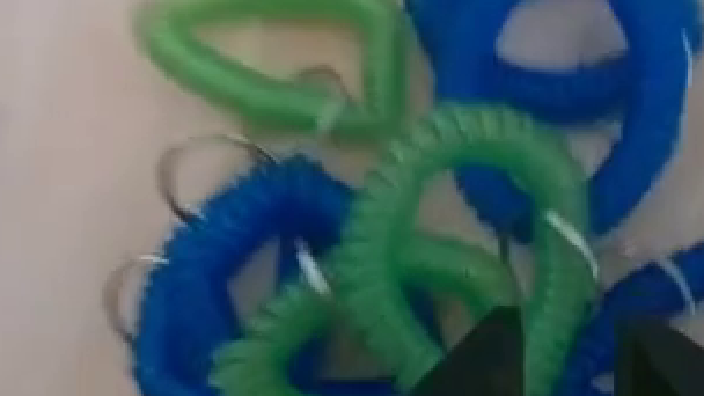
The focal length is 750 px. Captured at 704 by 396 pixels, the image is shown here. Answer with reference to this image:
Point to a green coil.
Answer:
(455, 184)

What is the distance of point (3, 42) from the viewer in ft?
0.620

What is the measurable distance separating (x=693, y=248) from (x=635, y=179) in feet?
0.055

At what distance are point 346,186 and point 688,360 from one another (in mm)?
76

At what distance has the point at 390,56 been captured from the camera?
15.3cm

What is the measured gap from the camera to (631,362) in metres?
0.092

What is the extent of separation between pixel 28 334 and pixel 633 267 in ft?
0.416

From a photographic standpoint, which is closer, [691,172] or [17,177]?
[691,172]

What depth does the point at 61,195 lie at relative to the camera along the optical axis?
177 millimetres

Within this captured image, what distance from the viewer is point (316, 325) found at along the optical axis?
130 millimetres

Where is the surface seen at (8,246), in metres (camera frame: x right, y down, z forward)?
(-0.072, 0.011, 0.179)

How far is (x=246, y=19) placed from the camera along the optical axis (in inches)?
6.69

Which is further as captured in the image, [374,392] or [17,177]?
[17,177]

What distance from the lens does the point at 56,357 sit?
17.0 cm

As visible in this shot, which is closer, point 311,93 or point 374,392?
point 374,392

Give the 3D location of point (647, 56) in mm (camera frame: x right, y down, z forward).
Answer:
(53, -26, 130)

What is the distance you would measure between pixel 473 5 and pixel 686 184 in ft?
0.176

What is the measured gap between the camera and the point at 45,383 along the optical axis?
0.557 feet
